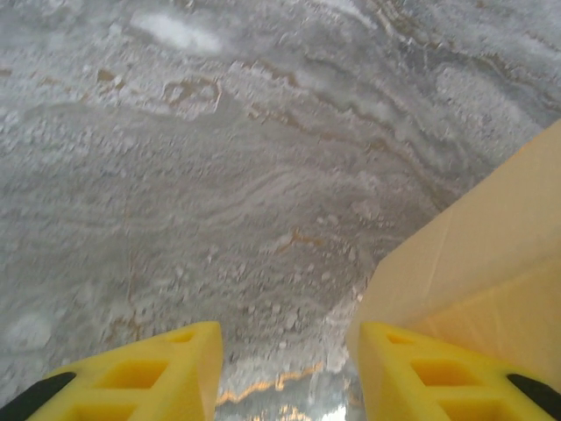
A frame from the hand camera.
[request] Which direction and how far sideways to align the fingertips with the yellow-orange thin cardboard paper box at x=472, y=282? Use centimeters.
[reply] Right 3.9 cm
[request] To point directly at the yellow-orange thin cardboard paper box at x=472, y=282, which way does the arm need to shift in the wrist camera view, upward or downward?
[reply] Up
